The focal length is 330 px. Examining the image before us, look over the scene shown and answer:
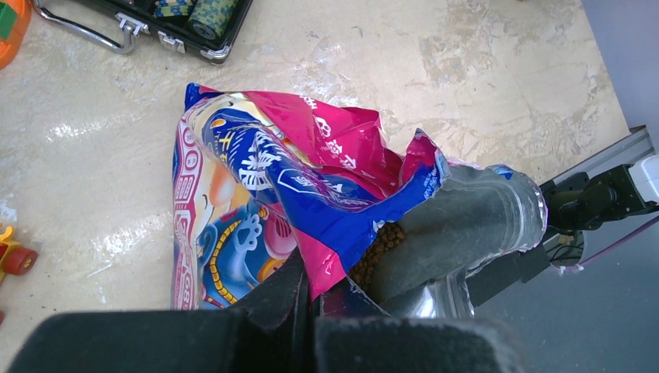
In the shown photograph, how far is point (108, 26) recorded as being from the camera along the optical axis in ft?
1.264

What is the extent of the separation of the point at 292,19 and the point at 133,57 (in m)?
0.207

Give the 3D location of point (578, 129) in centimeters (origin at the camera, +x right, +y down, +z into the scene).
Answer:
(44.7, -11.0, 60.6)

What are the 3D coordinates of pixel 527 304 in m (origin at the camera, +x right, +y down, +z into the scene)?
(0.308, 0.184, 0.530)

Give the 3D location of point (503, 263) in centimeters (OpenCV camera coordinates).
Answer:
(26.5, 11.7, 52.1)

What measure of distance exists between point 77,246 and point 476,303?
526 millimetres

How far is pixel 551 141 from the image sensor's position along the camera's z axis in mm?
583

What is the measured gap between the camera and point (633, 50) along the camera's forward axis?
61.0cm

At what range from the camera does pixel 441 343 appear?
0.033 m

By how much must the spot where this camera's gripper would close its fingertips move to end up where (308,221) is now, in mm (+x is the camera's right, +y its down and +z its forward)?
(0, -14, -43)

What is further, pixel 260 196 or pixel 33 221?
pixel 33 221

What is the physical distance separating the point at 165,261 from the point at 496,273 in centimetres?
46.8

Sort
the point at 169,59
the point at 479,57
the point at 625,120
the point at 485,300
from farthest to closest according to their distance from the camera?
the point at 625,120 > the point at 479,57 > the point at 485,300 > the point at 169,59

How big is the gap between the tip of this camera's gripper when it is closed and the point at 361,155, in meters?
0.085

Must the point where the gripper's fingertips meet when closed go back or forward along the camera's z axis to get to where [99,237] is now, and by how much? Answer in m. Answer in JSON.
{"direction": "forward", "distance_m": 0.219}

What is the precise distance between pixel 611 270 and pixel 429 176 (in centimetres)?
67.7

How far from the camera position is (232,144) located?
0.155 m

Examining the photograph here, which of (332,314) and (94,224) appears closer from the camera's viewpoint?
(332,314)

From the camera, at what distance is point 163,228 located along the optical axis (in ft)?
1.270

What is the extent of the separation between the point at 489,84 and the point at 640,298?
490mm

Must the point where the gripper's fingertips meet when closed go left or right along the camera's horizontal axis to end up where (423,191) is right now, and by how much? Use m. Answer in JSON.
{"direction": "right", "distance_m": 0.039}

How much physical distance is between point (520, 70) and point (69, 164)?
0.673 m

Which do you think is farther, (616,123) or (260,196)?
(616,123)

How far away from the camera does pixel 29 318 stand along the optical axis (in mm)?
344

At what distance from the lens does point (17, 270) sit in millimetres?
332

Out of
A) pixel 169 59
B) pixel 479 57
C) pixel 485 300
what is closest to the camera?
pixel 169 59

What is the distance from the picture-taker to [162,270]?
0.382 metres
